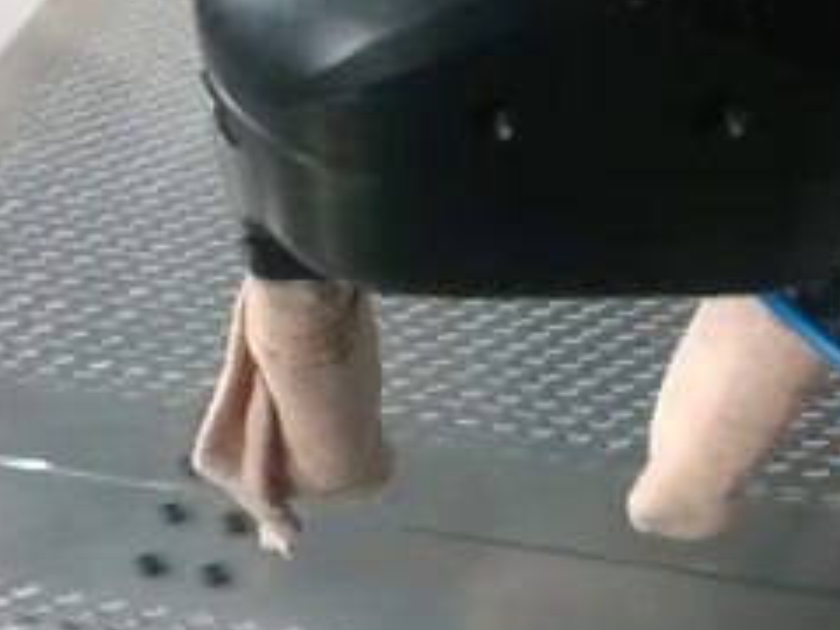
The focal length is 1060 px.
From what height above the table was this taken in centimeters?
41.9 cm.
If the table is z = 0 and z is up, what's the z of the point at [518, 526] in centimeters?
0.0 cm.
